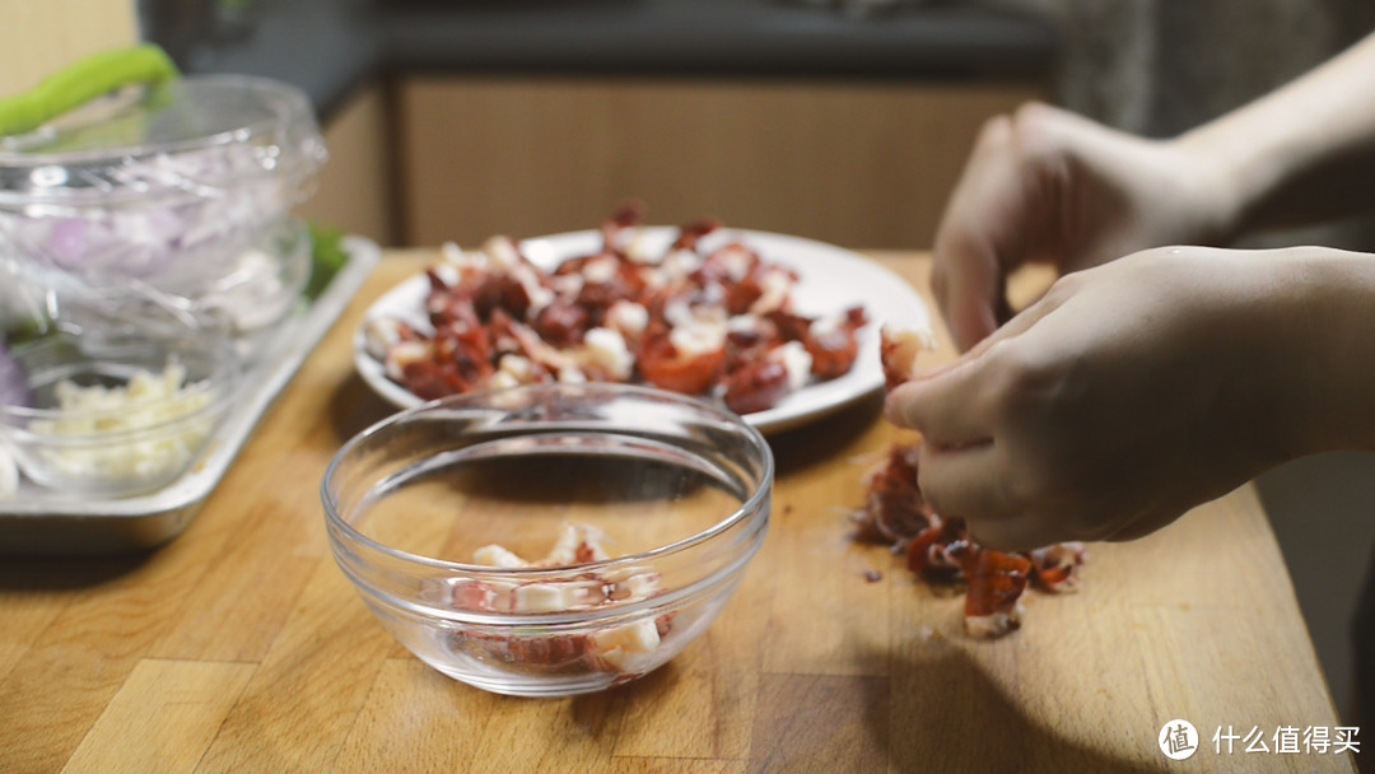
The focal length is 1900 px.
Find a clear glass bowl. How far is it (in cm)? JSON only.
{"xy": [525, 509], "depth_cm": 65.0}
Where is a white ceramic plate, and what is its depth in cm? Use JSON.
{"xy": [791, 252], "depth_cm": 85.6}
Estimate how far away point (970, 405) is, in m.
0.547
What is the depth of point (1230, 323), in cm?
52.6
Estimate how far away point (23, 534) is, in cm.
62.9
